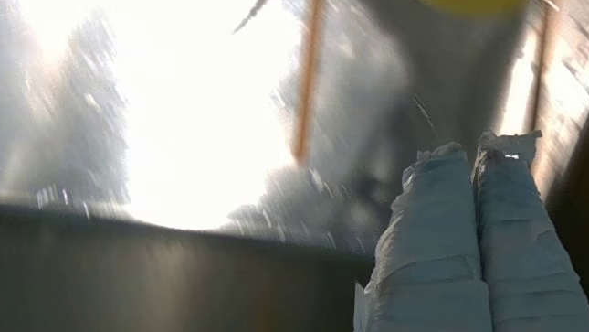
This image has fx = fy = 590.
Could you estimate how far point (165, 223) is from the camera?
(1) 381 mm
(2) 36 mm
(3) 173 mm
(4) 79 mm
(1) 381 mm
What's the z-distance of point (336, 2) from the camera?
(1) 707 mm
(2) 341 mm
(2) 341 mm
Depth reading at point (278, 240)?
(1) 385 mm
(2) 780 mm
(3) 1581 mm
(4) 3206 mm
(1) 385 mm
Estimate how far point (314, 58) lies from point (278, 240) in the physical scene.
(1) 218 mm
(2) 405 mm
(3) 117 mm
(3) 117 mm
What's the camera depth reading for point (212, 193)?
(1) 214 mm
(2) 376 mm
(2) 376 mm
